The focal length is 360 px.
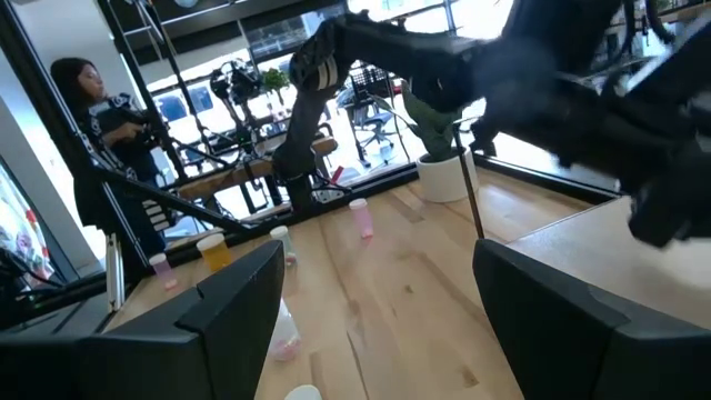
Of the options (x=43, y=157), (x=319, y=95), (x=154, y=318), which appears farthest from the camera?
(x=43, y=157)

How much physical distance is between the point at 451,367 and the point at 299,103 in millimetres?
424

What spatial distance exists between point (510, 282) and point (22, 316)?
101.6 centimetres

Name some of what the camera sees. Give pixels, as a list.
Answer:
- person (94, 111)

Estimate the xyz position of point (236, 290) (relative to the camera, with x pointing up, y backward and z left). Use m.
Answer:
(-0.018, -0.073, 0.024)

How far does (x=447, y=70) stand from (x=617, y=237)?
0.686ft

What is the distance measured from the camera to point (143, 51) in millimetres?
2639

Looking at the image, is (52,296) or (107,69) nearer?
(52,296)

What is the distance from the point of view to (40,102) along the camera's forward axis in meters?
0.639

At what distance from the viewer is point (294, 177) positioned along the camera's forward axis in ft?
2.413

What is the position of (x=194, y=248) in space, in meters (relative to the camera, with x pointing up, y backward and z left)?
(-0.105, -0.799, 0.356)

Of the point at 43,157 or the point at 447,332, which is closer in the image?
the point at 447,332

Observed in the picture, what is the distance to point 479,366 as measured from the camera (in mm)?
287

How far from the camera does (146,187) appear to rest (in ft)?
2.476

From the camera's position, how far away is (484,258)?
101 mm

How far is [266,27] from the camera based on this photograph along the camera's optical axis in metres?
2.987

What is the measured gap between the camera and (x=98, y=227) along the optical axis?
0.725m

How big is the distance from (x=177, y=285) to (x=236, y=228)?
7.06 inches
